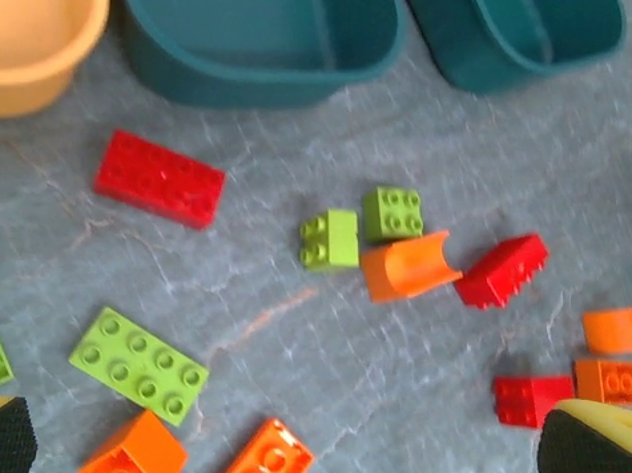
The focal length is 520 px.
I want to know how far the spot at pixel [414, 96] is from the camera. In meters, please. 0.394 meters.
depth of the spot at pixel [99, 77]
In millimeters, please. 284 millimeters.
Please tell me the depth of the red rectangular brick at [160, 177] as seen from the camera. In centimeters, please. 27.0 centimeters.
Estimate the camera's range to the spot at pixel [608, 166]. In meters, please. 0.488 meters.
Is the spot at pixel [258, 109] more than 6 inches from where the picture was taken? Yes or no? Yes.
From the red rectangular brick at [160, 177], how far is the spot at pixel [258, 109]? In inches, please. 3.4 inches.
